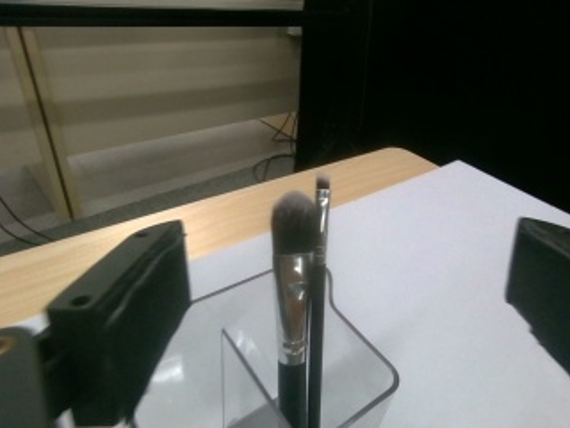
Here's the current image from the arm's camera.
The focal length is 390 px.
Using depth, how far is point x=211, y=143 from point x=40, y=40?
80.5 centimetres
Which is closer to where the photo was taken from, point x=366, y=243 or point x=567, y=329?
point x=567, y=329
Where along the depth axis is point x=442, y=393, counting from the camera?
22.6 centimetres
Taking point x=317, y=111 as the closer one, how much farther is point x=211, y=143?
48.1 centimetres
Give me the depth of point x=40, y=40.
107.8 centimetres
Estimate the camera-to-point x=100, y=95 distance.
123.8 centimetres
